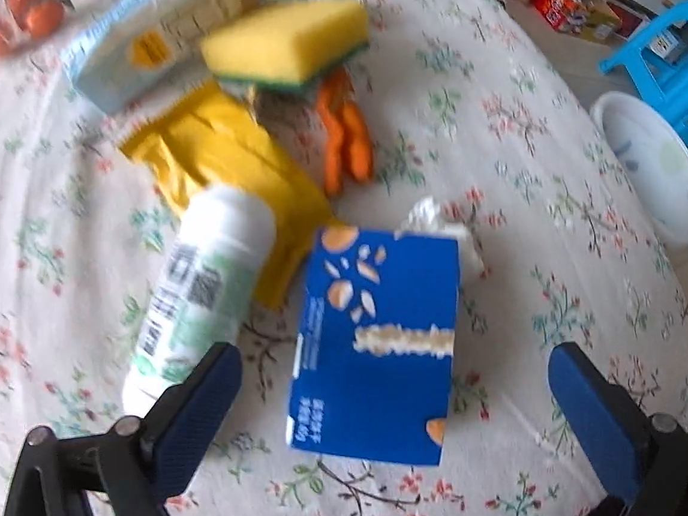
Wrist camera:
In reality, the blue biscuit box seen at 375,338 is 57 mm wide.
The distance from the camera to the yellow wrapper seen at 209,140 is 163 mm.
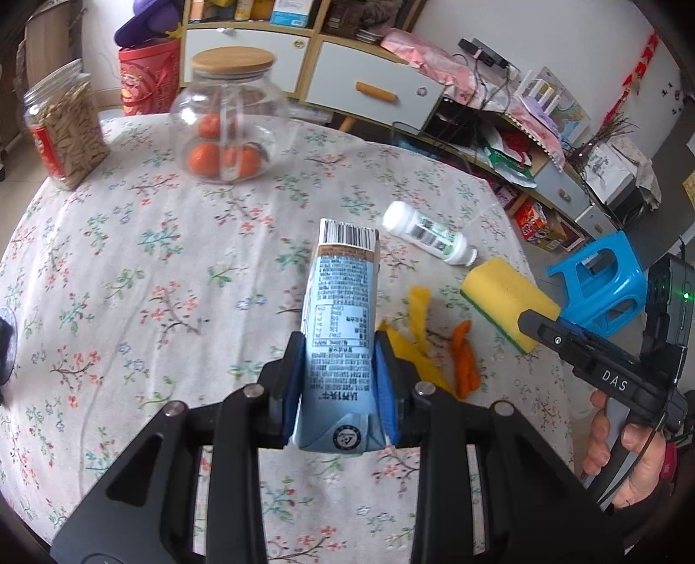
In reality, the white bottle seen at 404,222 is 33 mm wide.
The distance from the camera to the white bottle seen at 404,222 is 263 mm.
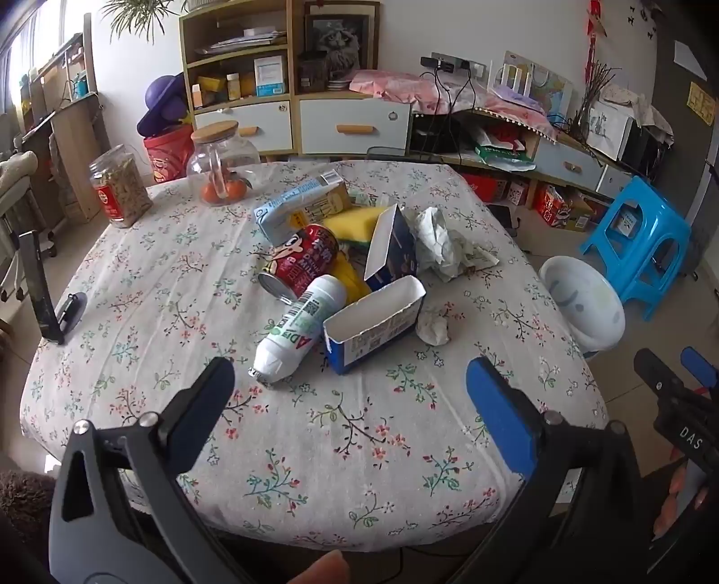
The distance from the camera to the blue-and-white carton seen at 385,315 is 218 mm.
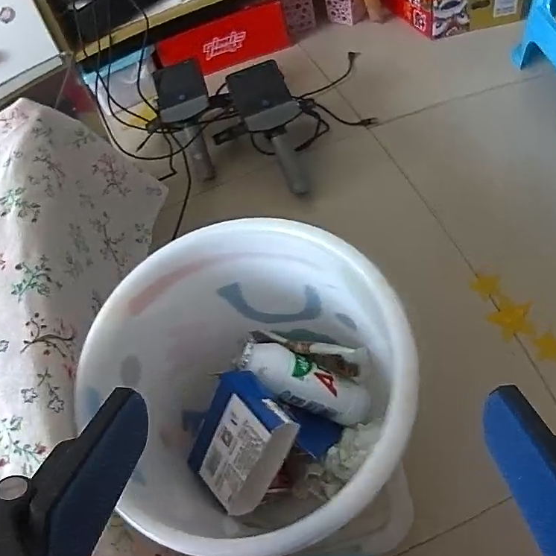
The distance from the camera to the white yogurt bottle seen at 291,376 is 318 mm.
